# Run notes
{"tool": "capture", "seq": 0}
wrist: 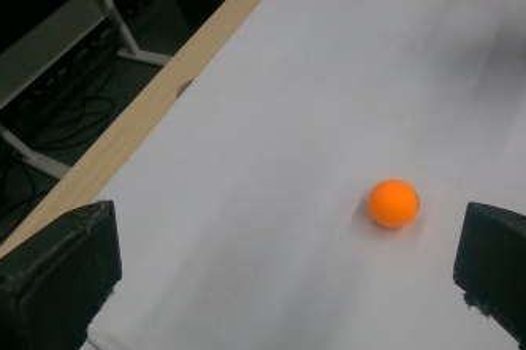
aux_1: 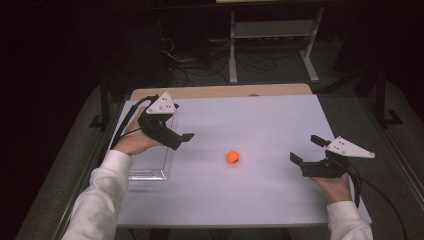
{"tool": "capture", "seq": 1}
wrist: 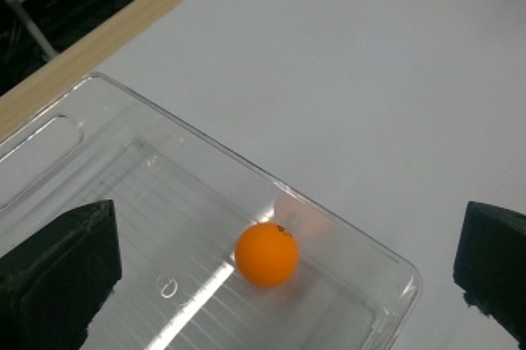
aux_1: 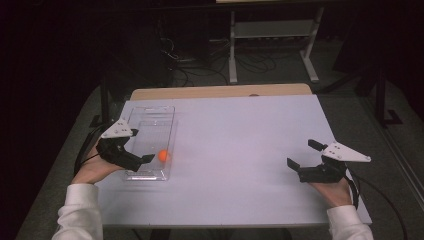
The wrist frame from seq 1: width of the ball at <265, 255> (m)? 0.039 m
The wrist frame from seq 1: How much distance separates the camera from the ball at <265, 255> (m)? 0.204 m
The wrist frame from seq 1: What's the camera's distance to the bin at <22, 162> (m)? 0.252 m
